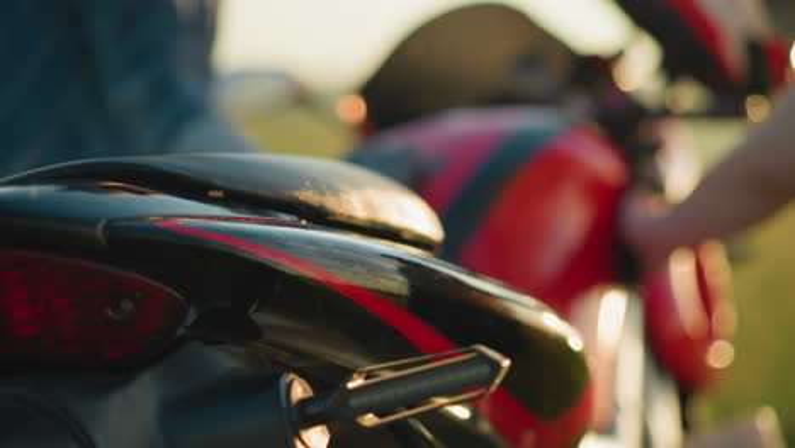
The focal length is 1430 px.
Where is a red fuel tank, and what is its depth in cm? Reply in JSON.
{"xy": [517, 192], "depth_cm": 202.7}
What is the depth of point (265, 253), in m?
1.160
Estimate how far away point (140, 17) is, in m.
2.543
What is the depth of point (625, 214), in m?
2.116
